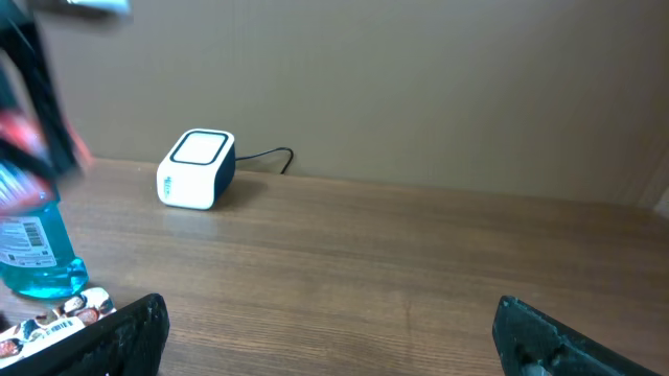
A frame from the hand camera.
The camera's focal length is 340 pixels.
Question: Suppose a grasp at the current spot misses the small packet at 31,335. Seen from the camera, which side of the empty grasp is the small packet at 31,335 on, right or left?
Answer: left

Question: Starting at the middle of the photo, does the path to the small packet at 31,335 head away from or towards the right border?
Answer: away from

